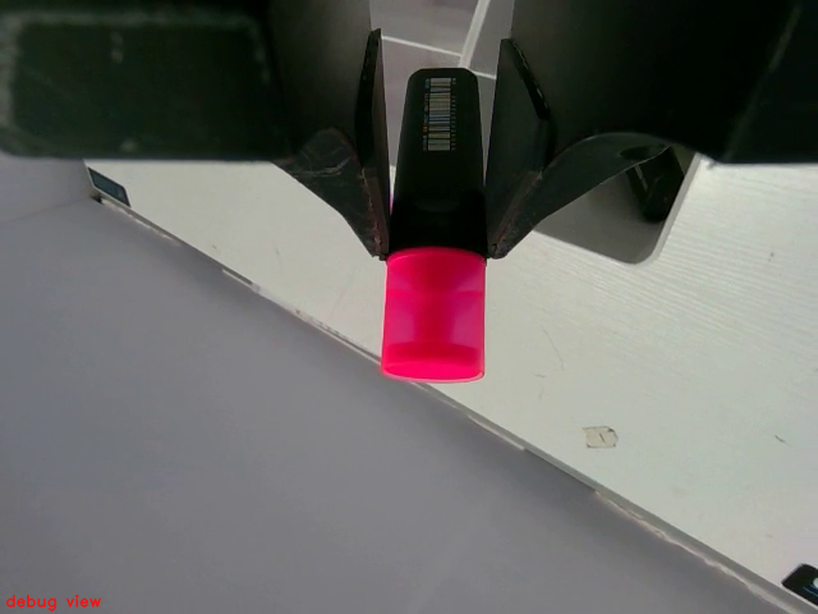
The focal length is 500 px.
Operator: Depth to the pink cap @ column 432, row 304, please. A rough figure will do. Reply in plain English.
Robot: The depth of the pink cap @ column 432, row 304 is 12 centimetres.
